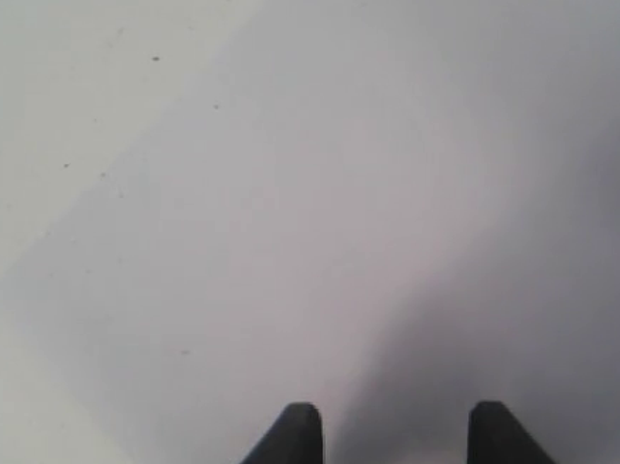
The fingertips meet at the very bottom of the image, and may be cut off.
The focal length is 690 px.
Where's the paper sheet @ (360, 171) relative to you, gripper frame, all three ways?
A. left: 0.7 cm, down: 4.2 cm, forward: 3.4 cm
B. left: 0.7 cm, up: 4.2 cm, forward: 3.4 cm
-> B.
